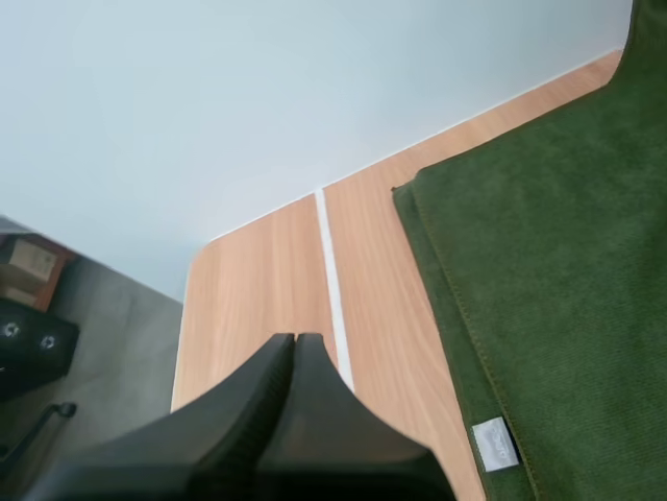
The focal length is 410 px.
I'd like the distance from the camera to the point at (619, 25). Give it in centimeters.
~41 centimeters.
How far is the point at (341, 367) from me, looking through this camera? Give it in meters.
~0.38 meters.
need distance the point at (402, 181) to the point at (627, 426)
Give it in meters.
~0.31 meters.
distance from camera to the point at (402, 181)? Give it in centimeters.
~47 centimeters.
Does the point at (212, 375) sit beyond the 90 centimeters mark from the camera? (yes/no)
No.
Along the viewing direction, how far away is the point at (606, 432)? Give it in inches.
~10 inches.
